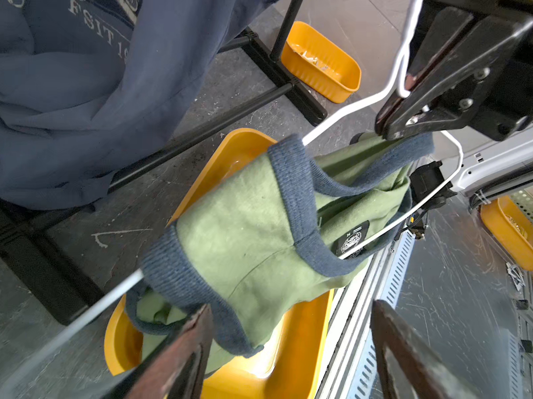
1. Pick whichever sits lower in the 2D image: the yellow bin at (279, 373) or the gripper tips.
the yellow bin at (279, 373)
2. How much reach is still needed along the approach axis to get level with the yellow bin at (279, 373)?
about 4.4 inches
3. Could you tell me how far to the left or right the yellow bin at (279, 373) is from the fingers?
left by 0.7 inches
